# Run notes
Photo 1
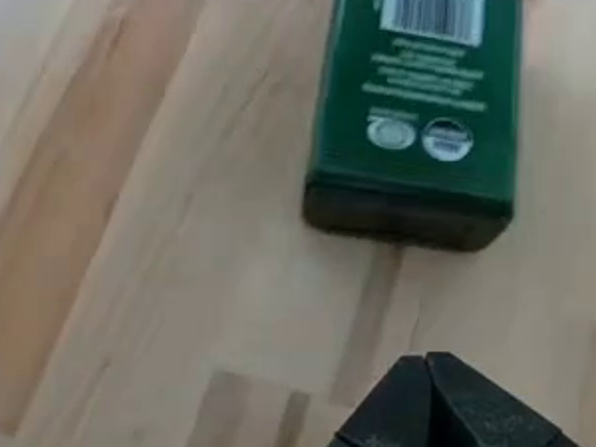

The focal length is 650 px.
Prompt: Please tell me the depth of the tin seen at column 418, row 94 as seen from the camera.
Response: 17.7 cm

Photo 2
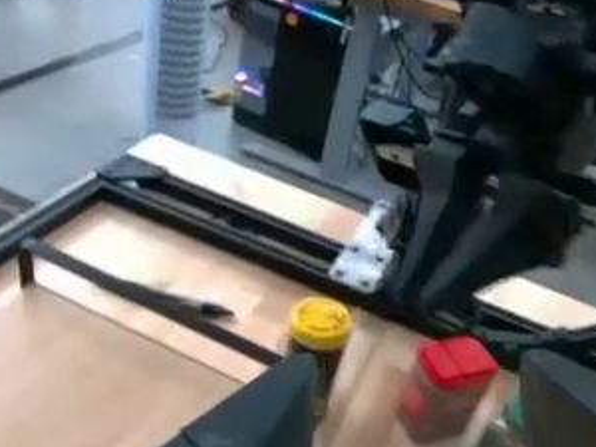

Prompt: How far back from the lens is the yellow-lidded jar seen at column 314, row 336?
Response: 48.8 cm

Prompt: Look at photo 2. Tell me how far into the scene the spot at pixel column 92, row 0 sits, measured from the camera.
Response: 361.9 cm

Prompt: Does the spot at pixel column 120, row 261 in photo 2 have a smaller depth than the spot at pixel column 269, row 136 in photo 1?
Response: Nope

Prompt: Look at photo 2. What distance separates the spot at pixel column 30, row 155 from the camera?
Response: 224.7 cm

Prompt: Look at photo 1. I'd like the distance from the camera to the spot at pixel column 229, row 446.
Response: 17.5 cm

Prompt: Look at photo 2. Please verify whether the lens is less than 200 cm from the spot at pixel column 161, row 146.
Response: Yep

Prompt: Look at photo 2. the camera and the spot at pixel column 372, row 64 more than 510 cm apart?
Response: Nope

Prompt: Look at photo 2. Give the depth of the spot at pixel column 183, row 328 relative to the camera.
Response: 41.1 cm

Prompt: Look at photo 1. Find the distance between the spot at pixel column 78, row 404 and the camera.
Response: 17.8 cm

